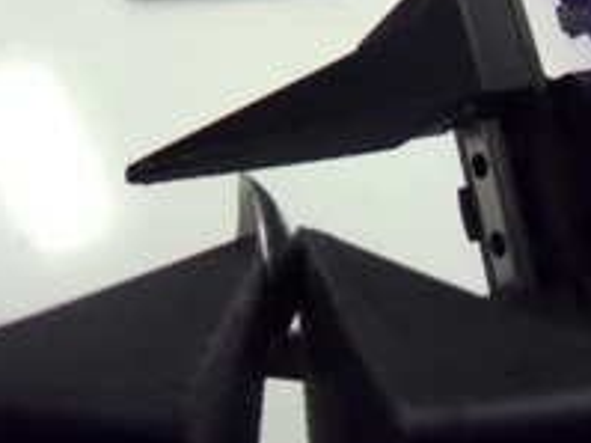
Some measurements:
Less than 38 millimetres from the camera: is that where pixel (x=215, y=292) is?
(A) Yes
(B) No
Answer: (B) No
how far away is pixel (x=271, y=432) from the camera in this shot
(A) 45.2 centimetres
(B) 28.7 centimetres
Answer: (A) 45.2 centimetres
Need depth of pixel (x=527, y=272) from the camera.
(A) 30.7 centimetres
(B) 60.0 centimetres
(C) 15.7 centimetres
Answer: (C) 15.7 centimetres
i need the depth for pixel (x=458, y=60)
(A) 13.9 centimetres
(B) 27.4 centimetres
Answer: (A) 13.9 centimetres
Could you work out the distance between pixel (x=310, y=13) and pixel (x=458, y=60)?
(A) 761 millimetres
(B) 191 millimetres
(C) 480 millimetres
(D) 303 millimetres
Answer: (C) 480 millimetres
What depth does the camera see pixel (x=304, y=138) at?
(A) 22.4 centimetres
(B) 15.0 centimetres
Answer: (B) 15.0 centimetres
